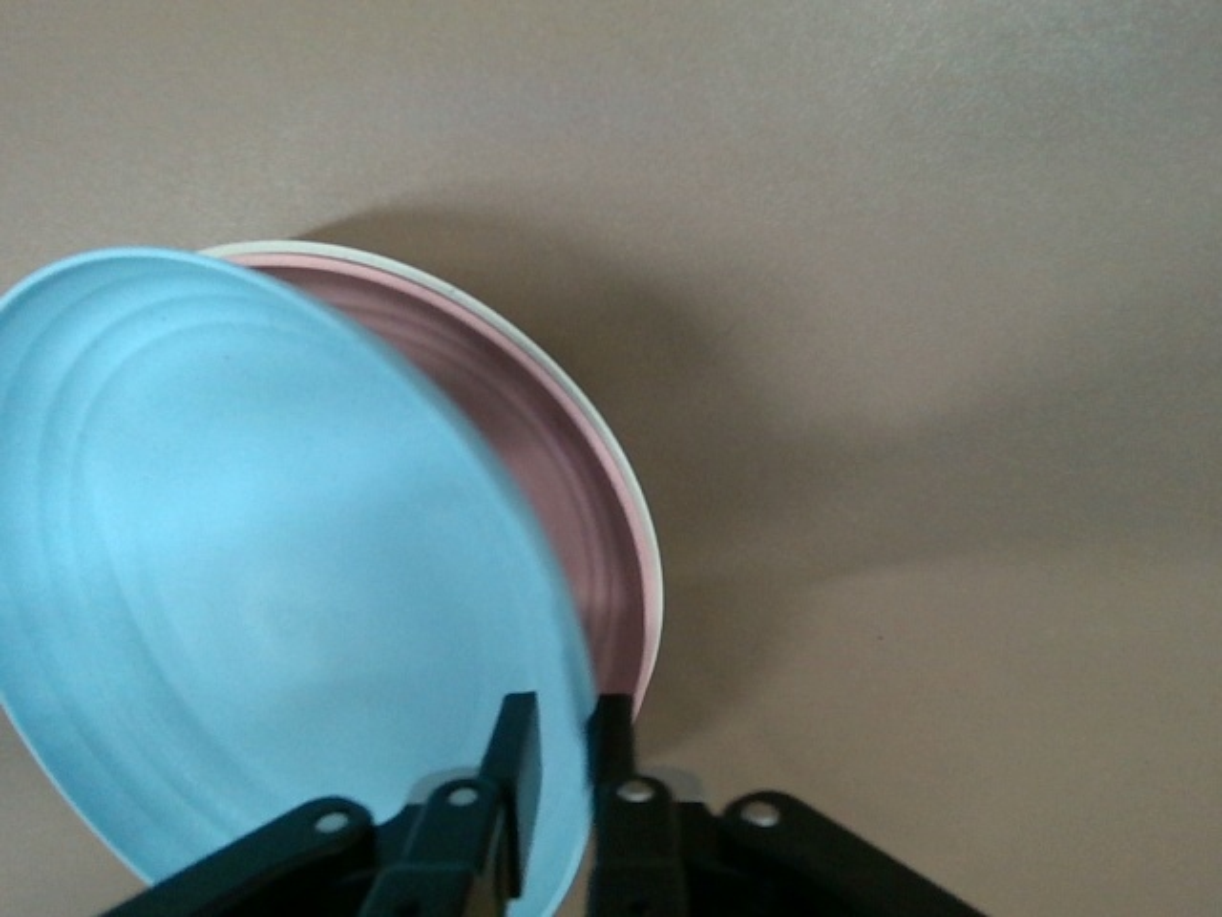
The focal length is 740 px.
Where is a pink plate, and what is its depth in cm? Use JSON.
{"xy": [537, 419], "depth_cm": 19.1}
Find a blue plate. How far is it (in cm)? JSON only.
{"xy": [281, 583], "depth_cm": 18.1}
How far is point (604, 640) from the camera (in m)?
0.21
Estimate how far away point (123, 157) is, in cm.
20.7
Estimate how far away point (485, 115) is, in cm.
19.2
